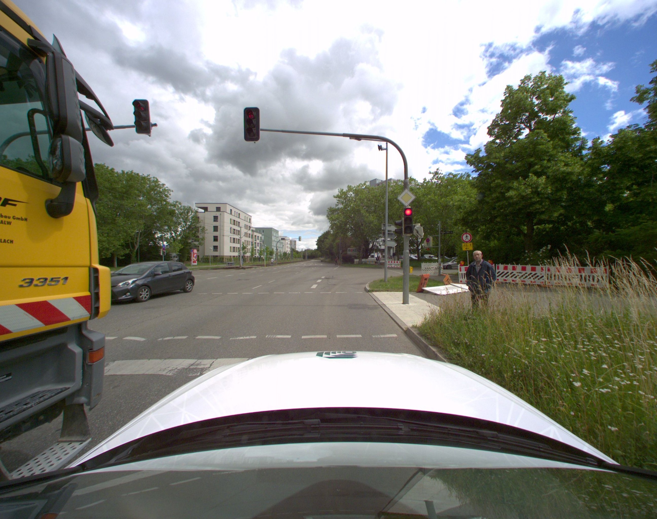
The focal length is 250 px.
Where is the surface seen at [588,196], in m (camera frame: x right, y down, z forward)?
(12.49, -2.98, 12.00)

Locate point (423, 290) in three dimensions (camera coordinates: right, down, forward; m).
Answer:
(3.99, 1.38, 10.80)

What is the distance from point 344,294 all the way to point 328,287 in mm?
2324

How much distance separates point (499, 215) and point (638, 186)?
6.32 meters

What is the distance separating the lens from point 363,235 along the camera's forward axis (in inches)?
1851

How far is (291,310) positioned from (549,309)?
5864 mm

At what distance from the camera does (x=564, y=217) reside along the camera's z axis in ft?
48.8

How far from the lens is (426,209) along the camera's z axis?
34.1 meters

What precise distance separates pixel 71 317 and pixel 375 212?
45385 mm

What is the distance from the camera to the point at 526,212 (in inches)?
530

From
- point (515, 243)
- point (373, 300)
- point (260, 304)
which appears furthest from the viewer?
point (515, 243)

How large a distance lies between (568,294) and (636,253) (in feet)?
40.1

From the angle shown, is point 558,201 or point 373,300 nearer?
point 373,300

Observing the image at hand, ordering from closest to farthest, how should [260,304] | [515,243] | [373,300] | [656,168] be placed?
[260,304]
[373,300]
[656,168]
[515,243]

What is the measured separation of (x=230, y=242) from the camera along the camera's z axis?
76507 millimetres

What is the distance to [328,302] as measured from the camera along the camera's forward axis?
8.52 meters

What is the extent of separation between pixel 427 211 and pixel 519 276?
33221 mm

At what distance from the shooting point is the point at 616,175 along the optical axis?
1106 centimetres

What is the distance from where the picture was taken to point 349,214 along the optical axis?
139 feet

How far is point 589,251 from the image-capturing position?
1195 cm

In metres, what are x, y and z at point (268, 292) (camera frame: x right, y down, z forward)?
(-2.93, 1.54, 11.18)

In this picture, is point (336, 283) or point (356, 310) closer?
point (356, 310)

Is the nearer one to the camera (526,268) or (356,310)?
(356,310)
